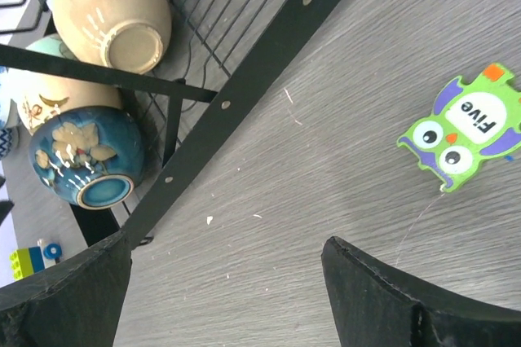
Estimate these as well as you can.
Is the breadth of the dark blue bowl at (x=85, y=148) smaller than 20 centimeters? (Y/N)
Y

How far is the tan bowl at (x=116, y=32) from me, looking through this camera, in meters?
Estimated at 0.311 meters.

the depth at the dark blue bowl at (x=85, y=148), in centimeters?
About 34.3 centimeters from the camera.

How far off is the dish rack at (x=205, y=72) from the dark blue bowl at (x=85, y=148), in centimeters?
Somewhere around 14.2 centimeters.

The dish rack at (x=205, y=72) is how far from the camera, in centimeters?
Maybe 36.1 centimeters.

